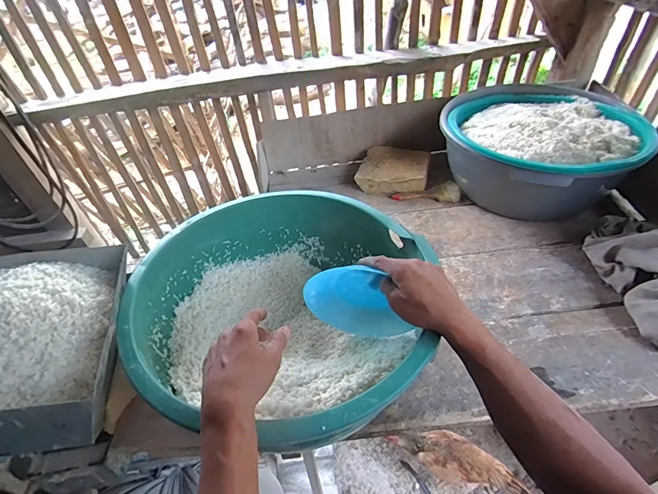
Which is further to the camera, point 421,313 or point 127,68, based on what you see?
point 127,68

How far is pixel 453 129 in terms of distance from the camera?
0.854 metres

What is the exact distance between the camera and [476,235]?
2.812ft

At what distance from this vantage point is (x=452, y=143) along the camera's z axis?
84.9 centimetres

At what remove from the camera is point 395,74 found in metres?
1.071

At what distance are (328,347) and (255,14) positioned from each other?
82.2 centimetres

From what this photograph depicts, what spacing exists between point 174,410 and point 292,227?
404mm

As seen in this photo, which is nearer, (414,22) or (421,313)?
(421,313)

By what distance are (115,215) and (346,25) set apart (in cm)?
95.3

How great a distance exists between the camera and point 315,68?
3.330 feet

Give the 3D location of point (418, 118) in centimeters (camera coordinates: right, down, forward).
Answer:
(24.5, -35.3, 103.2)

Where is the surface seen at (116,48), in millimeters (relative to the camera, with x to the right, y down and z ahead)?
(-537, -503, 927)

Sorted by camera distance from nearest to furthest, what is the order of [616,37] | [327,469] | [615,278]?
1. [615,278]
2. [616,37]
3. [327,469]

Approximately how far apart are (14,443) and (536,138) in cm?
95.8

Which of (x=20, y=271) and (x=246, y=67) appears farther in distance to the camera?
(x=246, y=67)

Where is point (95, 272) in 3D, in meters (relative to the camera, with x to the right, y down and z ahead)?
(-0.323, 0.034, 0.512)

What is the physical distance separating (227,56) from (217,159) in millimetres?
307

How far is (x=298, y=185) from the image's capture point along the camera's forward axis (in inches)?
42.22

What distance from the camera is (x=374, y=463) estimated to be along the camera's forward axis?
1300 millimetres

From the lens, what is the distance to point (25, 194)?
41.82 inches

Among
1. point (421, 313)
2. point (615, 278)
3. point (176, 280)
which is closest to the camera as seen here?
point (421, 313)

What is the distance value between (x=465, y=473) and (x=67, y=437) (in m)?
1.021

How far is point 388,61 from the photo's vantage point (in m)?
0.976
